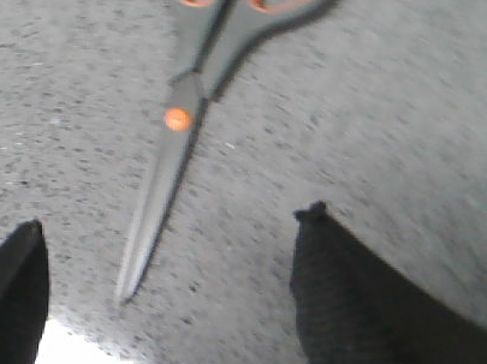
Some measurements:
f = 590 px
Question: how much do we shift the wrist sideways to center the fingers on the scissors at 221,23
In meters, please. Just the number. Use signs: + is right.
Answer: 0.024

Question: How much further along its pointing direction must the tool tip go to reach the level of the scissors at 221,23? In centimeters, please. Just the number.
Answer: 17.2

